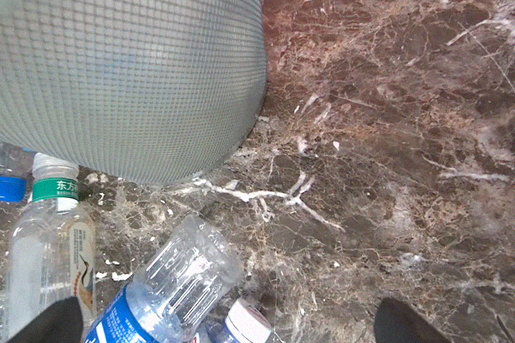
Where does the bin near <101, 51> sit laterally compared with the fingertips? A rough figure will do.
5 cm to the left.
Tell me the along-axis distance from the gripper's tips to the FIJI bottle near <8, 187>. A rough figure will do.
19 cm.
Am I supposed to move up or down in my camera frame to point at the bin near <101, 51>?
Up.
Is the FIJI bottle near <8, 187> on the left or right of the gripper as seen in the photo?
Left.
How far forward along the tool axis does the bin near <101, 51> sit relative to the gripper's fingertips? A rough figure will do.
6 cm.
